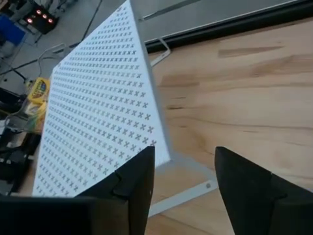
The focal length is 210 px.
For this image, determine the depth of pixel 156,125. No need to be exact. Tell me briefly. About 21 centimetres from the camera.
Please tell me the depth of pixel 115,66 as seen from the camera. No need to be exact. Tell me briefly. 30 centimetres from the camera.
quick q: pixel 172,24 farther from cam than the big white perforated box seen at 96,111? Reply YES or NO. YES
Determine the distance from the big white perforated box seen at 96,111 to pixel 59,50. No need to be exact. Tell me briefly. 408 centimetres or so.
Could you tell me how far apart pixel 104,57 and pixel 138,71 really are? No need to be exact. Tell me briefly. Roughly 10 centimetres in a straight line.
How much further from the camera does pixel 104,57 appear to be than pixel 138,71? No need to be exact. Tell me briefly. About 7 centimetres further away.
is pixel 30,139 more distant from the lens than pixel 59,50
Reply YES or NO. NO
